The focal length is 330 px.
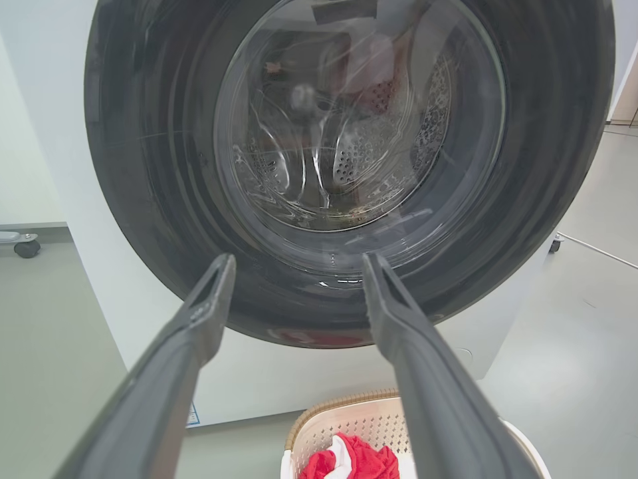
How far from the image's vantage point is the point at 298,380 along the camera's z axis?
496 mm

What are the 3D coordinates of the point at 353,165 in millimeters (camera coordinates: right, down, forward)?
(40, -84, 380)

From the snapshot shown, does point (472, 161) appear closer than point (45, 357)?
Yes

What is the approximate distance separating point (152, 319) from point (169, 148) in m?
0.222

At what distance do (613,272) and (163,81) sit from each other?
55.70 inches

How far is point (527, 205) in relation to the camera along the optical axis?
1.230 ft

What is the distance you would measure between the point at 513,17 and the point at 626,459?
74.2cm

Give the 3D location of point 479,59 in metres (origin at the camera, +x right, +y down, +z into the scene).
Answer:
(0.146, -0.164, 0.307)

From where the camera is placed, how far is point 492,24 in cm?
28.0

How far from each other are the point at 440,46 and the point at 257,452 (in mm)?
599

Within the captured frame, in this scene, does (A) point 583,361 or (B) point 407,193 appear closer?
(B) point 407,193

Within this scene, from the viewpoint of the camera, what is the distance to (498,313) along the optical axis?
1.636 ft

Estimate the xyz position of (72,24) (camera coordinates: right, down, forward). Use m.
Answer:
(-0.186, -0.163, 0.230)

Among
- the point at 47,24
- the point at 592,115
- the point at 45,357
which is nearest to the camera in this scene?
the point at 47,24

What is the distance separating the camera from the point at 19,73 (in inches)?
9.38

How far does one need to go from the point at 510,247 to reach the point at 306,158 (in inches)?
10.35

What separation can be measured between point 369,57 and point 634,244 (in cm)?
154.1

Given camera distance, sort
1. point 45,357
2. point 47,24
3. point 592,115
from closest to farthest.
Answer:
point 47,24, point 592,115, point 45,357

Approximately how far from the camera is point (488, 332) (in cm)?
52.3

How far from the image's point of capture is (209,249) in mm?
339

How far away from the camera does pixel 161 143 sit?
276 mm

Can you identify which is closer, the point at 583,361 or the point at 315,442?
the point at 315,442

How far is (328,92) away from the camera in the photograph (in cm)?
32.8
